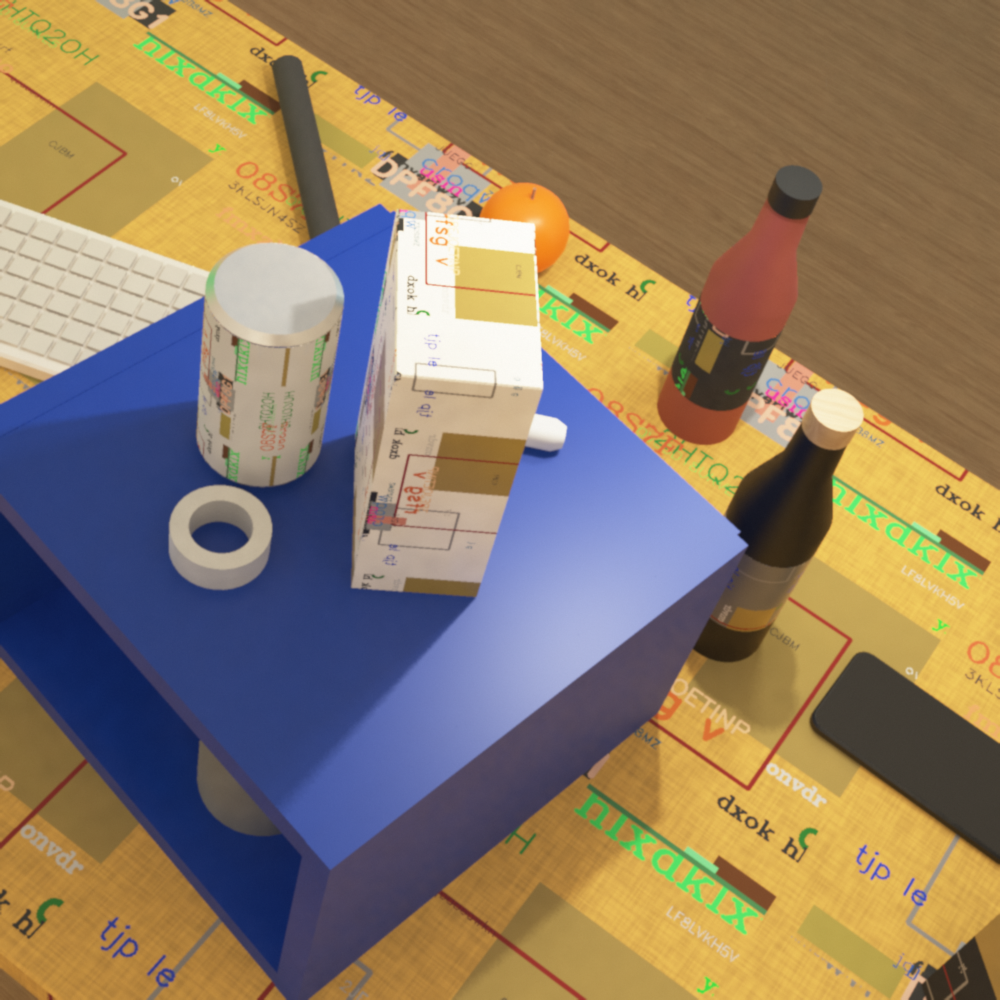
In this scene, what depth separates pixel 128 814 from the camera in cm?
98.0

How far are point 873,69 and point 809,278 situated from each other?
1.716ft

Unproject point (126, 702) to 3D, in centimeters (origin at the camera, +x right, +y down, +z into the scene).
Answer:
(-22.0, 11.9, 100.0)

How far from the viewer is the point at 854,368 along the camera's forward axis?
242.1cm

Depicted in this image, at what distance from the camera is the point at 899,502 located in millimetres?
1219

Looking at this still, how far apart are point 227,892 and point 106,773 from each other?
0.101m

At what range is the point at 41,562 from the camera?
100.0cm

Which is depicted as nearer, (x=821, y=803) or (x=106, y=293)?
(x=821, y=803)

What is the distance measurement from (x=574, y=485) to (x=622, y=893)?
25.5 cm

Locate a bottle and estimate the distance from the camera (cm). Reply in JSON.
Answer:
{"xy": [739, 316], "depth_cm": 110.7}

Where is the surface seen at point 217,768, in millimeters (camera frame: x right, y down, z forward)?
(-153, 145, 922)

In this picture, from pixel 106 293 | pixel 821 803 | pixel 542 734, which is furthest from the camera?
pixel 106 293

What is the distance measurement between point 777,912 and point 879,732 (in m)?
0.146

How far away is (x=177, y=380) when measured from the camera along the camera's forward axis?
922 millimetres

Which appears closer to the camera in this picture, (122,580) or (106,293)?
(122,580)

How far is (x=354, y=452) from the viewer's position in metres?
0.915

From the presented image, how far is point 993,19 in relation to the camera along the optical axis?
296.3cm

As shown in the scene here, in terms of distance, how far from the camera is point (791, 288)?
1.104m
